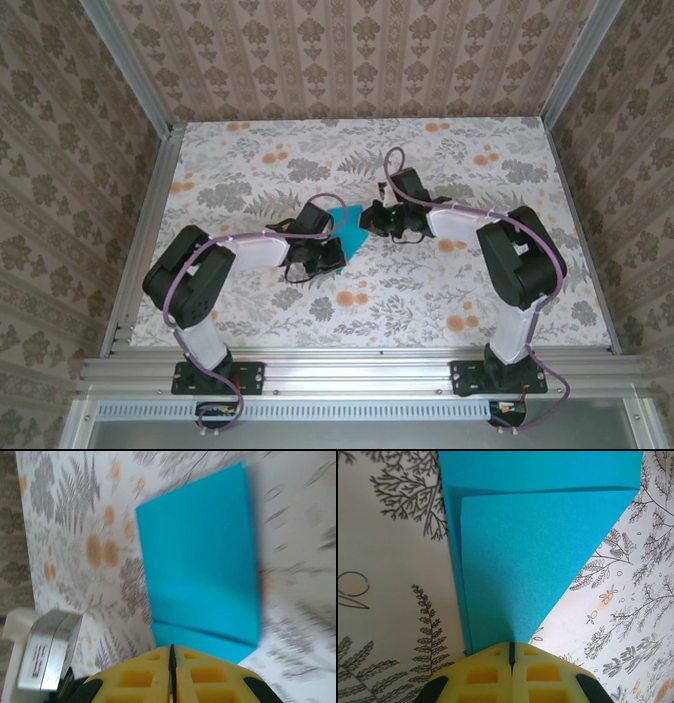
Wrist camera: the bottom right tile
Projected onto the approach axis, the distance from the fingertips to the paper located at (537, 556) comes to 11 mm.
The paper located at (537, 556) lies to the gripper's right.
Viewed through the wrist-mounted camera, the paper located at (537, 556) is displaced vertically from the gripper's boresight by 42 mm up.
